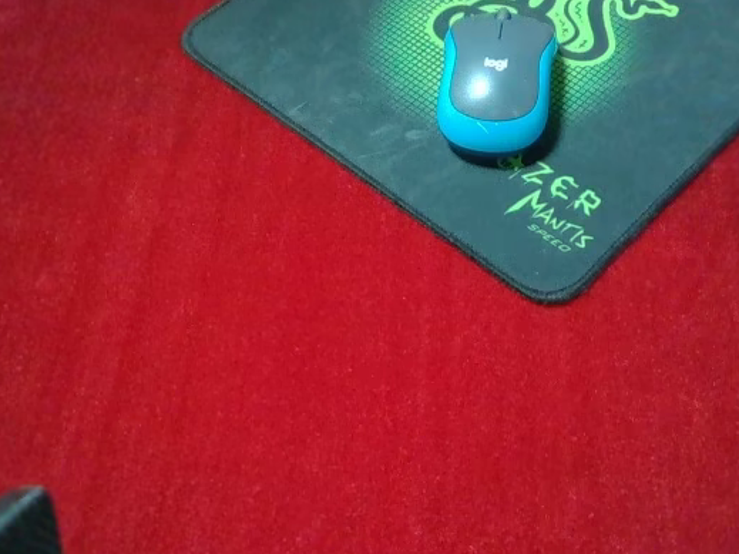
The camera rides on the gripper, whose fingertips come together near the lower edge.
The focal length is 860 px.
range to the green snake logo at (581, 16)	48.6 centimeters.
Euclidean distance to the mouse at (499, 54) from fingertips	34.5 centimeters.
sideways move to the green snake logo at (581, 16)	Right by 10.7 centimeters.
